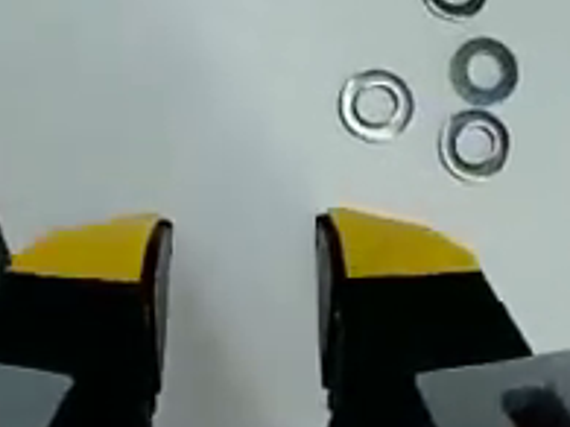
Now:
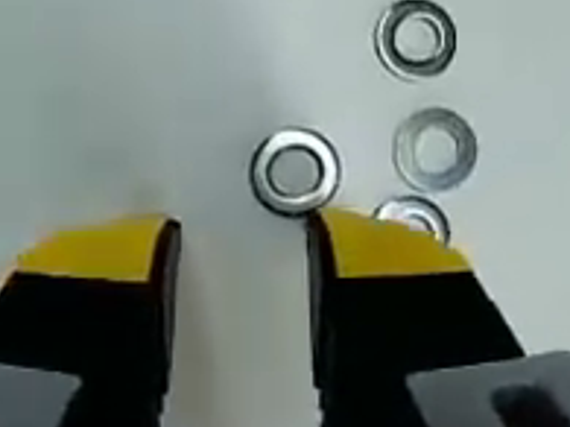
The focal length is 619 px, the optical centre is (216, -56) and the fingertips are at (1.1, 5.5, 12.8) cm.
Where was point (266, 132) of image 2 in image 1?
[342, 81]
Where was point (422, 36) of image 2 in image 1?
out of view
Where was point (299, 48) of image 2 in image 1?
[350, 19]
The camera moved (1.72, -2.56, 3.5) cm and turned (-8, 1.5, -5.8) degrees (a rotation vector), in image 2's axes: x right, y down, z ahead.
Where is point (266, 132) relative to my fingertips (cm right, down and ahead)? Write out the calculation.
In image 1: (342, 81)
Lens distortion: small
With the camera's turn undone = (342, 81) rotated by (8, -1.5, 5.8) degrees = (313, 3)
Shift in y = 3 - 132 = -129 px
Pixels from centre = 3 - (-56) = 59 px
Depth = (focal length · move down - pixels from centre · move ahead) / shift = (619 · (-2.56) - 59 · 3.5) / (-129) = (-1584.64 - 206.5) / (-129) = -1791.14 / (-129) = 13.9 cm
Right of the camera ≈ 1.2 cm
Down from the camera ≈ 4.4 cm
From the fingertips = (right, down, depth) - fingertips = (1.2, 4.4, 13.9) - (1.1, 5.5, 12.8) = (0.1, -1.1, 1.1) cm
Between the fingers? maybe
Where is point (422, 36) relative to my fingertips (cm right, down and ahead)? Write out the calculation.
In image 1: out of view, so can't triangulate
Estimated depth ≈ 13.7 cm
Right of the camera ≈ 4.8 cm
Down from the camera ≈ 2.1 cm
From the fingertips = (right, down, depth) - fingertips = (4.8, 2.1, 13.7) - (1.1, 5.5, 12.8) = (3.7, -3.4, 0.9) cm
Between the fingers? no
